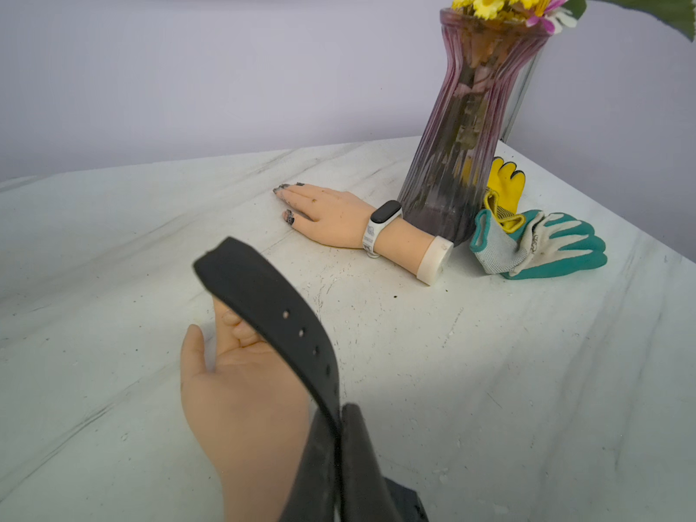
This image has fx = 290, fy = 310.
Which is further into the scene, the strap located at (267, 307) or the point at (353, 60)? the point at (353, 60)
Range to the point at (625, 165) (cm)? approx. 49.7 cm
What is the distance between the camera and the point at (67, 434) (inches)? approx. 7.9 in
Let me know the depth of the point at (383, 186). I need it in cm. approx. 46.9 cm
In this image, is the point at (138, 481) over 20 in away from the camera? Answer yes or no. no
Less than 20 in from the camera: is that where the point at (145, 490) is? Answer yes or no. yes
